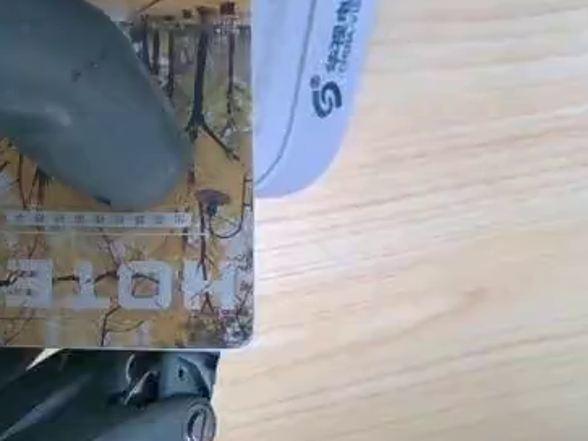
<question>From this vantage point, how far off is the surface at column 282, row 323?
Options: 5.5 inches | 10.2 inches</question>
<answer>10.2 inches</answer>
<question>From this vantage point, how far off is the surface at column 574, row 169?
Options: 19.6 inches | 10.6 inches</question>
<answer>10.6 inches</answer>
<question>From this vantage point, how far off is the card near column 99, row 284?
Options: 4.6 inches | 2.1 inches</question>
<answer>4.6 inches</answer>
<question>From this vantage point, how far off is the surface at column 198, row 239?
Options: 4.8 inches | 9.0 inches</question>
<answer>4.8 inches</answer>
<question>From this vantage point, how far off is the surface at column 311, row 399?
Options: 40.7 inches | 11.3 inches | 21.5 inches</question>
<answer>11.3 inches</answer>
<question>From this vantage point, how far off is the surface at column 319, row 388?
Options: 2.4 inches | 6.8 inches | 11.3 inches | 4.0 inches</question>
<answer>11.3 inches</answer>
